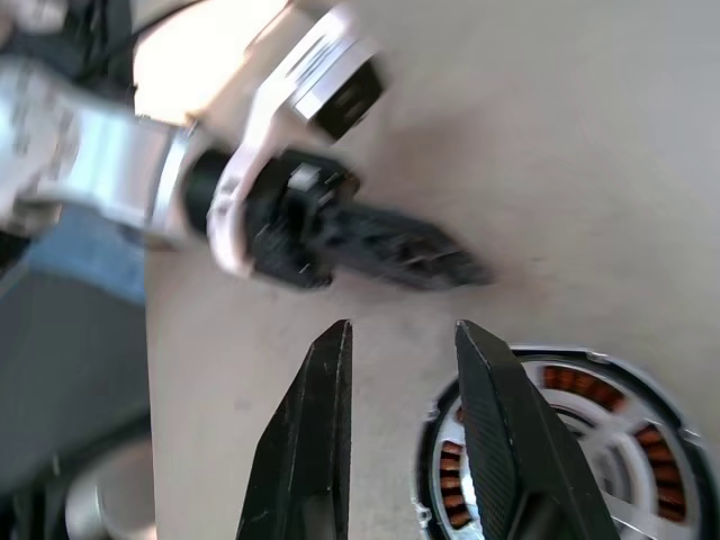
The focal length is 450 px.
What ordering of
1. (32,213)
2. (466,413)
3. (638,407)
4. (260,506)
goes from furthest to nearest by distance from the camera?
(32,213) → (638,407) → (466,413) → (260,506)

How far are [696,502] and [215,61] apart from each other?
0.437 m

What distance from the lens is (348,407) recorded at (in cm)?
7.5

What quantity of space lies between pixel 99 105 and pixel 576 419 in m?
0.226

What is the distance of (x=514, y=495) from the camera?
6.2 centimetres

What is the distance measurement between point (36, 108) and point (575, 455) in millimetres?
231

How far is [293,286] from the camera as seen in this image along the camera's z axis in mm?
205

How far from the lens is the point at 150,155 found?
0.195 meters

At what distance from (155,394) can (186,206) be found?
0.120 m

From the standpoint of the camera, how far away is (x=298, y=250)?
19.4cm

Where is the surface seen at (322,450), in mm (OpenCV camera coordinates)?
(-5, 26, 64)

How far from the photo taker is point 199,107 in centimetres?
37.7

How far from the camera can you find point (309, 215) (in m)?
0.187

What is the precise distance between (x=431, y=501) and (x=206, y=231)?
5.63 inches

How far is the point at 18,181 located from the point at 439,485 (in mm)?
214

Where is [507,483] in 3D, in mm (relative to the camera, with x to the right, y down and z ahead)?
(22, 31, 64)

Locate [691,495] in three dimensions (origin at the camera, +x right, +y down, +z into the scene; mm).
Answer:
(89, 60, 116)

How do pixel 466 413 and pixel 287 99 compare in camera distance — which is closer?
pixel 466 413

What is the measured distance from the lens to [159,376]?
10.09 inches

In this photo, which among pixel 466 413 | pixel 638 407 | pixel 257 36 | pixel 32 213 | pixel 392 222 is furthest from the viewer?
pixel 257 36

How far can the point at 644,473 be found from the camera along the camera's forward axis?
0.400 feet

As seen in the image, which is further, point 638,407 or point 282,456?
point 638,407

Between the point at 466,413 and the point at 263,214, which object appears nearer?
the point at 466,413
